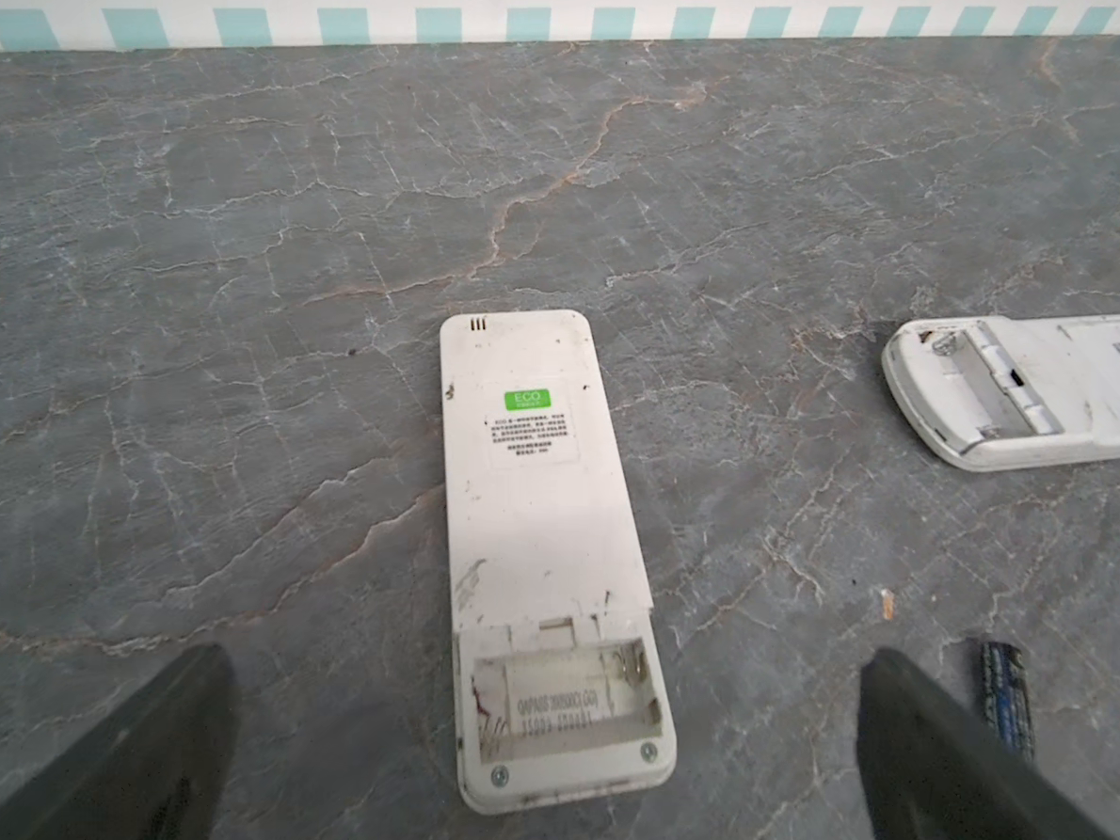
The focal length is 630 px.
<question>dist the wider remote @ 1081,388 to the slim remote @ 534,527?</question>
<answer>8.4 inches</answer>
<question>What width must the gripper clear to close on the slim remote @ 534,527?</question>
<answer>2.1 inches</answer>
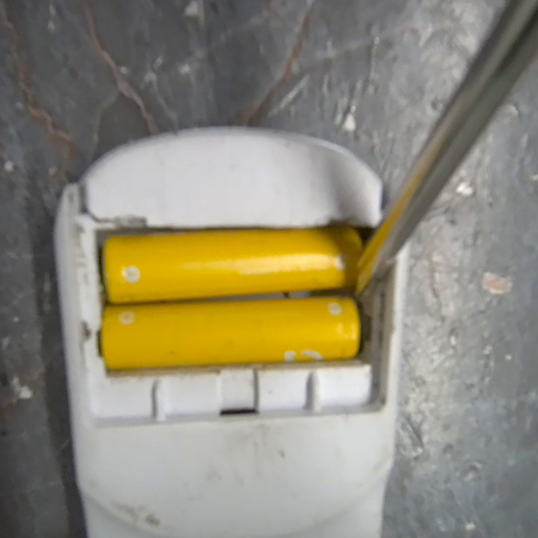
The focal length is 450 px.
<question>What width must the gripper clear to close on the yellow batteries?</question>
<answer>0.4 inches</answer>
